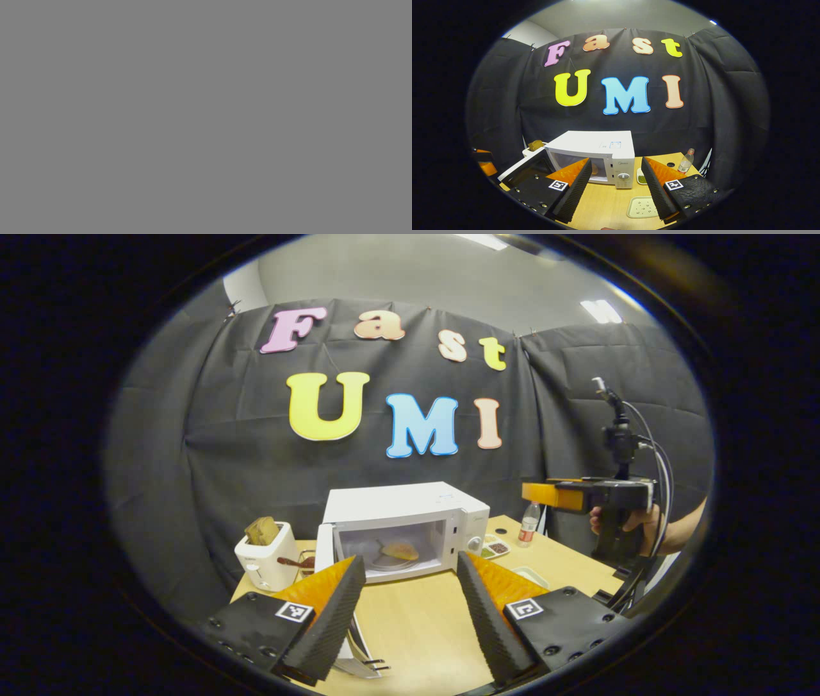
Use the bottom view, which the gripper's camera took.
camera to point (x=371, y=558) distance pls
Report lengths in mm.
605 millimetres

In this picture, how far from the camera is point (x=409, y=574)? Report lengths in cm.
55.2 centimetres

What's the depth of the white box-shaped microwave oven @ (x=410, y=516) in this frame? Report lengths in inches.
18.6 inches

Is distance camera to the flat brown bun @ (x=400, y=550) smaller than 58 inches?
yes

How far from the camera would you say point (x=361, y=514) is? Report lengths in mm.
468 millimetres

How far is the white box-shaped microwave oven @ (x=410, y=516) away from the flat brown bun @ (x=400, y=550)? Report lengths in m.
0.229 metres

